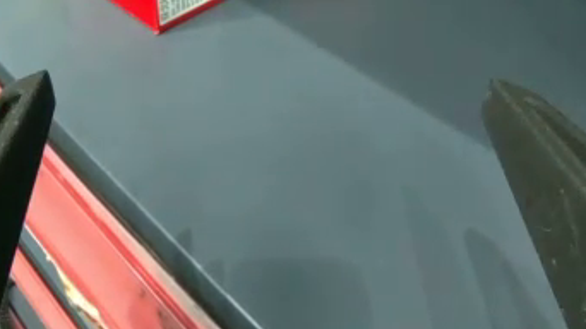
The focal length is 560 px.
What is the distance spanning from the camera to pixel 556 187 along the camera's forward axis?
104 millimetres

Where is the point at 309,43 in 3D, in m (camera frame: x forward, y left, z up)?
(0.295, -0.009, 0.064)

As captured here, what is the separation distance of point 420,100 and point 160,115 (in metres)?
0.122

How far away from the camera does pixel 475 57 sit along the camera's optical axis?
0.290m

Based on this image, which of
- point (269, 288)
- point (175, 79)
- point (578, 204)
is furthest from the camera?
point (175, 79)

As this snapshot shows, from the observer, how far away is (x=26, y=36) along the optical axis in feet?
0.951

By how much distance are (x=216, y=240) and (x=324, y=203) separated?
0.046 meters

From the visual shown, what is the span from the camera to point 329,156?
244 mm

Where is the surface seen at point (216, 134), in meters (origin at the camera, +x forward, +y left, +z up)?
(0.250, 0.034, 0.014)

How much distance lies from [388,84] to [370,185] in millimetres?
64

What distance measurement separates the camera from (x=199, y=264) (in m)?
0.205

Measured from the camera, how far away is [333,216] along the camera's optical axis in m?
0.223

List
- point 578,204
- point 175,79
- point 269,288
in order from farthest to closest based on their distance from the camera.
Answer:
point 175,79
point 269,288
point 578,204

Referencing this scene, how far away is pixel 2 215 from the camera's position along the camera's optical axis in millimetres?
91

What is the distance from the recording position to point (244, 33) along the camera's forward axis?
0.298 metres

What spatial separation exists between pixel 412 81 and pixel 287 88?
0.201ft

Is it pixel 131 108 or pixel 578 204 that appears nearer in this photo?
pixel 578 204

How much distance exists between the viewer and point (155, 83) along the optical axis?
27.0 centimetres

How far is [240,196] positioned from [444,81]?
119 mm

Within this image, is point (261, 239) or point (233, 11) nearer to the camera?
point (261, 239)

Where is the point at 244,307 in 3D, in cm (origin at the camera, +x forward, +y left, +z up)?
(19.5, 1.7, -4.8)

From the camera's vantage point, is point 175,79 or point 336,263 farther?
point 175,79

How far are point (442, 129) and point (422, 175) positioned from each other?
1.17 inches
